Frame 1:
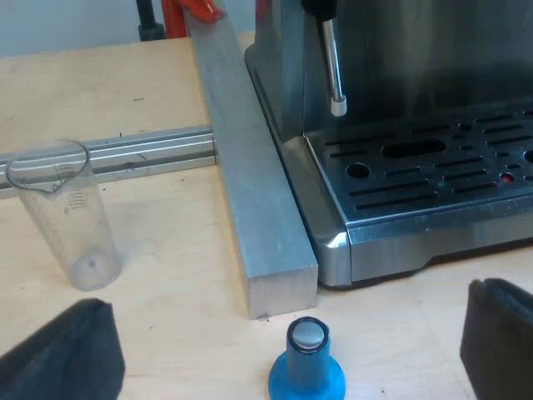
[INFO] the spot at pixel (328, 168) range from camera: 16 inches
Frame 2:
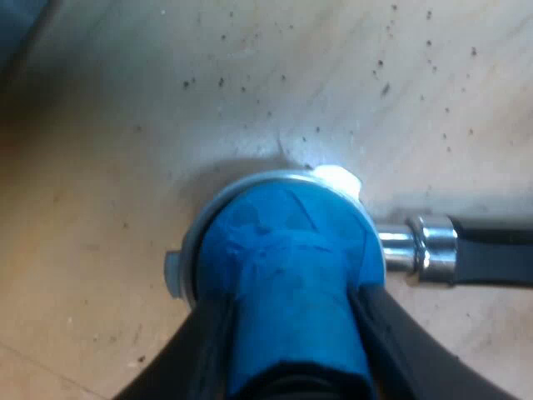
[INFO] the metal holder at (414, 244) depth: 7 inches
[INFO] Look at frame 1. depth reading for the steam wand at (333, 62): 16 inches
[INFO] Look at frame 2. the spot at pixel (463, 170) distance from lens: 7 inches
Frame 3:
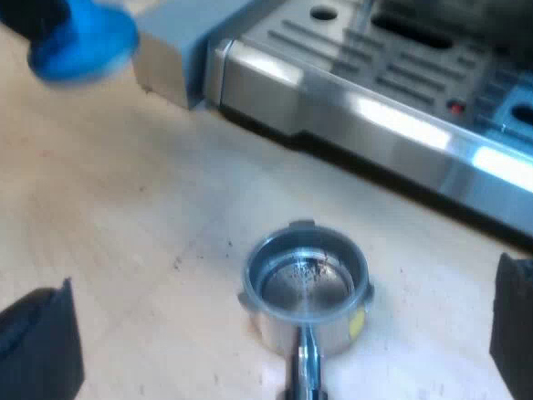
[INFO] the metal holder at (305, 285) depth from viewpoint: 11 inches
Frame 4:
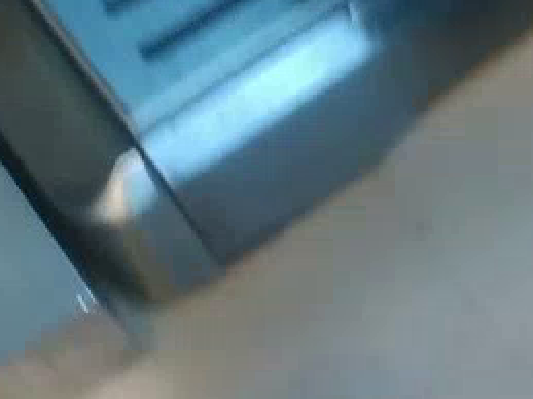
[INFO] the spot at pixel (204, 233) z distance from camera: 12 inches
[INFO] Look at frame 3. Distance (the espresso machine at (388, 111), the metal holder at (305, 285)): 4 inches
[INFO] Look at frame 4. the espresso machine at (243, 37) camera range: 11 inches
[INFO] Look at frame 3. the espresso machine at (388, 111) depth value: 12 inches
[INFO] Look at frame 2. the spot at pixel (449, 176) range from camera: 7 inches
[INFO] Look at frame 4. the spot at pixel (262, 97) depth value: 11 inches
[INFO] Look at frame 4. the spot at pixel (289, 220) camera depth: 13 inches
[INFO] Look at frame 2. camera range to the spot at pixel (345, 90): 7 inches
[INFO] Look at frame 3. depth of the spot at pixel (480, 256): 12 inches
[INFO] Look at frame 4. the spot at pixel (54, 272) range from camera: 11 inches
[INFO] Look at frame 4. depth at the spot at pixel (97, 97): 11 inches
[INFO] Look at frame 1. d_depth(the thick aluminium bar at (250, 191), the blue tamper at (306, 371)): 4 inches
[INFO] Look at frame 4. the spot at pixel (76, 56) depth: 11 inches
